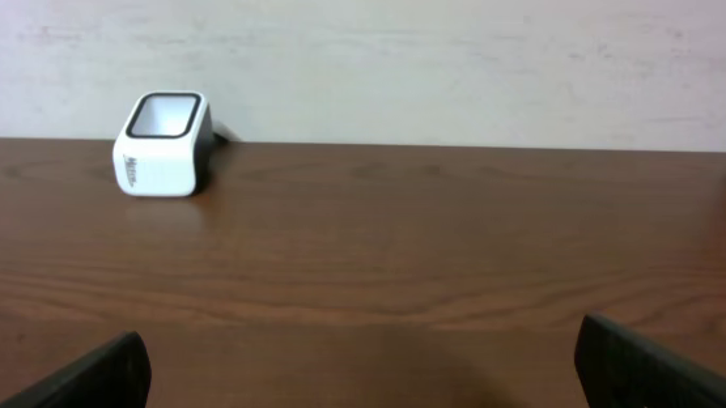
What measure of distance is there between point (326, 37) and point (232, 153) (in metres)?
0.200

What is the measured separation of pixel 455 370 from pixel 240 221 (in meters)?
0.260

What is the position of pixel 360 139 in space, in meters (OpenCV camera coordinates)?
(-0.004, -0.093, 0.615)

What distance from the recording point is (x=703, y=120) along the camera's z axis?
60.3 cm

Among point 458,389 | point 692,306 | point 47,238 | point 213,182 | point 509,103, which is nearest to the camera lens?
point 458,389

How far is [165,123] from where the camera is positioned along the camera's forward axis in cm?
47.8

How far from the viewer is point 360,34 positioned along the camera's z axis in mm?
542

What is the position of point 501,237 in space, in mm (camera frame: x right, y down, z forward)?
(139, 34, 429)

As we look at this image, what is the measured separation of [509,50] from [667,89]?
0.228m

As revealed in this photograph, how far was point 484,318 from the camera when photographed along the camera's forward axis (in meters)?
0.332

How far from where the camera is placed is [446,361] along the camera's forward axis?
297 millimetres

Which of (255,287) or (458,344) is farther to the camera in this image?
(255,287)

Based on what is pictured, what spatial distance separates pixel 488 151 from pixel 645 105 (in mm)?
219

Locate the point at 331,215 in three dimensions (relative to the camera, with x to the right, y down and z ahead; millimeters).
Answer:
(-34, 12, 453)

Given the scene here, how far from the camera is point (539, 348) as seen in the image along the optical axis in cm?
30.9

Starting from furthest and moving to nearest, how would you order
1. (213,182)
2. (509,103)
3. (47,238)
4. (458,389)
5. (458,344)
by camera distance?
(509,103) > (213,182) > (47,238) > (458,344) > (458,389)

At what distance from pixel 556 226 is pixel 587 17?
28.1 cm

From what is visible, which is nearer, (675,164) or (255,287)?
(255,287)

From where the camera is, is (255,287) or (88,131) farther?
(88,131)

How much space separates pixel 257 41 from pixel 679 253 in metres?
0.529

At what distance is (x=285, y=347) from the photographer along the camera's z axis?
30.1cm

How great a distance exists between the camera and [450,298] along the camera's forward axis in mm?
350

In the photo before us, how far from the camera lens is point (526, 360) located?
0.982 feet
